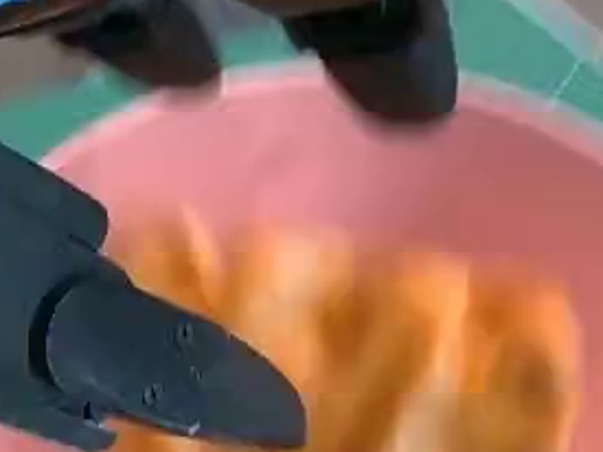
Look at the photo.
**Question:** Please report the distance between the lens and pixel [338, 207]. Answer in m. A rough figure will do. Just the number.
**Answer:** 0.27

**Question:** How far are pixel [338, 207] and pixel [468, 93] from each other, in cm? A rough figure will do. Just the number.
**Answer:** 5

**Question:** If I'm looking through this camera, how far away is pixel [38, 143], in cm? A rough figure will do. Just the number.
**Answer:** 37

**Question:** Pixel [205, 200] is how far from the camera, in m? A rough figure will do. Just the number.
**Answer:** 0.25

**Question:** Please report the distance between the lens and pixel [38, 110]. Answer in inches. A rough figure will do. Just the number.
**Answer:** 15

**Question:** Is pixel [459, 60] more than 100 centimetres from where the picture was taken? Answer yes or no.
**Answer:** no

